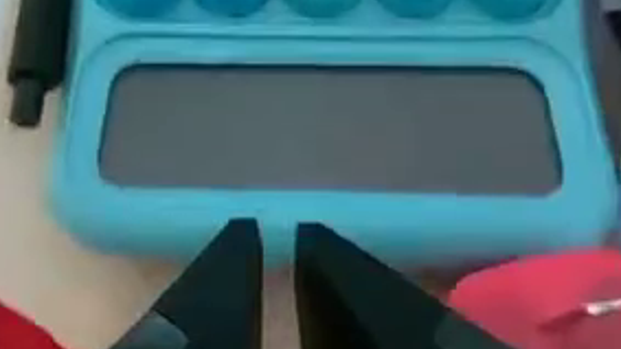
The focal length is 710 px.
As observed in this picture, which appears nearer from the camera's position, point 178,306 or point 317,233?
point 178,306

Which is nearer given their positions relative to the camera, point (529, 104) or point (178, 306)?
point (178, 306)

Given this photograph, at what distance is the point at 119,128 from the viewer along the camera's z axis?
5.49 inches

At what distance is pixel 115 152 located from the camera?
0.138m

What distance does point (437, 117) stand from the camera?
145 mm

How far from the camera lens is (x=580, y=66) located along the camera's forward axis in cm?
14.9

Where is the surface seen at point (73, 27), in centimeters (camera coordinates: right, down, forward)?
(-5.2, -3.2, 14.9)

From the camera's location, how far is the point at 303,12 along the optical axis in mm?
149

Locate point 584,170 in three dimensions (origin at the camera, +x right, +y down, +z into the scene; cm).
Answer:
(5.1, -0.1, 14.1)

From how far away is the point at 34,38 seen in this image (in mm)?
148

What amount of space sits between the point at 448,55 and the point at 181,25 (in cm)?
5.5

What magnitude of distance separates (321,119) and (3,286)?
7.6 centimetres

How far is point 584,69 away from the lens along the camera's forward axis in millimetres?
149

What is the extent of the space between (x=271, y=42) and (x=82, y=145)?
0.044m

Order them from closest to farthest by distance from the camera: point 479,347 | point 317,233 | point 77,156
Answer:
1. point 479,347
2. point 317,233
3. point 77,156

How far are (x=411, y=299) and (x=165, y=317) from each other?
0.027 meters

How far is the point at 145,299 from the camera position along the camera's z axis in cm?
14.7

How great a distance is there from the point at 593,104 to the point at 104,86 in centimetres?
9.8

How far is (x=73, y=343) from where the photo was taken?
0.143 meters

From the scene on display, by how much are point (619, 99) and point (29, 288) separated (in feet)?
0.425

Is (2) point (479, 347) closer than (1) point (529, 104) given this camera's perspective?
Yes

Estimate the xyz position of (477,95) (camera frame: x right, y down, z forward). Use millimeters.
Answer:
(33, -16, 147)

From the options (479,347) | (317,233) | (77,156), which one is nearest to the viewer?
(479,347)
